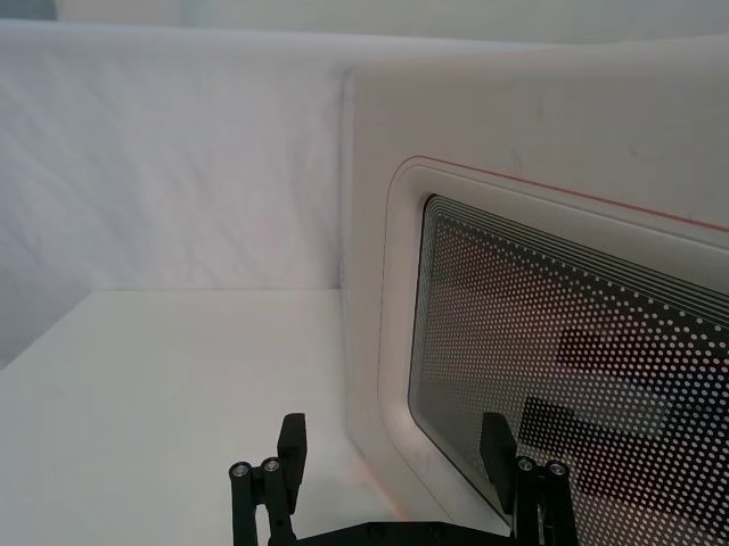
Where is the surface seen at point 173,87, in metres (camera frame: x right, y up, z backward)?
(-0.204, 0.195, -0.468)

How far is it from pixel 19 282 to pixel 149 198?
0.19 metres

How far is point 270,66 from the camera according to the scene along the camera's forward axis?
470 millimetres

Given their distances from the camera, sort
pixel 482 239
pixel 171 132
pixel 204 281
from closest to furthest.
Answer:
pixel 482 239, pixel 171 132, pixel 204 281

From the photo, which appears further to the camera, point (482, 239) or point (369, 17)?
point (369, 17)

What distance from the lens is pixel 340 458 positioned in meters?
0.32

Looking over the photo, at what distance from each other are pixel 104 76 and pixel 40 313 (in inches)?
11.79

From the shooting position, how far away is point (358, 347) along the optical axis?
0.28 metres

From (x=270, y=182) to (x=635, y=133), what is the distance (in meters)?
0.45

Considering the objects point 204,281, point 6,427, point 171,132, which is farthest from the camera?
point 204,281

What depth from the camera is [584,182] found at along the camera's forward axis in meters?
0.13

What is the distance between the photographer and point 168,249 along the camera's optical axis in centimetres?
54.1

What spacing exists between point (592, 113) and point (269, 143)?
42.6cm

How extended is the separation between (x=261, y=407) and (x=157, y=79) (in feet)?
1.15

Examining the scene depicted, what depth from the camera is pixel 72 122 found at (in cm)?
47.1

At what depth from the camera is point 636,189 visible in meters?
0.12

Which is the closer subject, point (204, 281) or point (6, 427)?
point (6, 427)

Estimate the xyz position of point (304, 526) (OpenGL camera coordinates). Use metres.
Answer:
(-0.040, -0.156, -0.277)

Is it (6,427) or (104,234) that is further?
(104,234)

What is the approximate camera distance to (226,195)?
52.2 centimetres

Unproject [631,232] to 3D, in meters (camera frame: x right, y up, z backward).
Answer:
(0.074, 0.011, -0.126)

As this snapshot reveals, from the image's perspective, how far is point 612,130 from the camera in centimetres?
12.4
